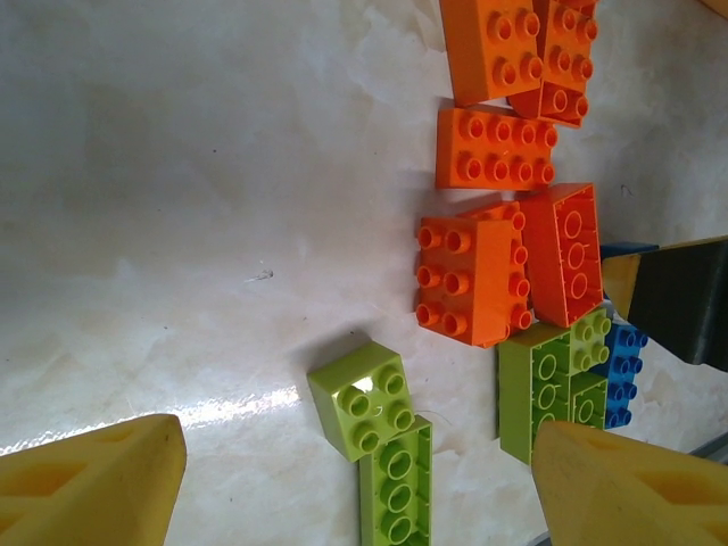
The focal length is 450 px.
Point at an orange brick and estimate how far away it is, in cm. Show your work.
Location: (489, 150)
Edges: (496, 188), (498, 113)
Size in the image = √((498 - 496)² + (188 - 113)²) = 75 px
Real size ≈ 3.1 cm
Distance from the camera = focal length × real size / size in the image = 450 × 3.1 / 75 = 18.6 cm
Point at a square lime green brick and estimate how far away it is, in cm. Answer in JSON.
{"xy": [535, 357], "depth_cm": 21.6}
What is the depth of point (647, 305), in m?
0.219
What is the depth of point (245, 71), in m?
0.141
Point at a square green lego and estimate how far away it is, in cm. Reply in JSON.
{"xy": [360, 391], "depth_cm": 15.8}
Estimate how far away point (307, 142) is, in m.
0.156
